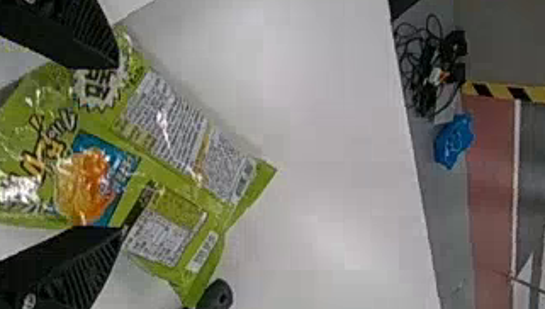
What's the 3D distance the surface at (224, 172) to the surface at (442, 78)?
around 198 centimeters
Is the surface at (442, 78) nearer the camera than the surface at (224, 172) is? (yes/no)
no
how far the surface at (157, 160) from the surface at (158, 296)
around 17 centimeters
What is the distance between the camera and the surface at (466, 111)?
around 248 centimeters
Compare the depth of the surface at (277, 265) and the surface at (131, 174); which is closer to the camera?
the surface at (131, 174)
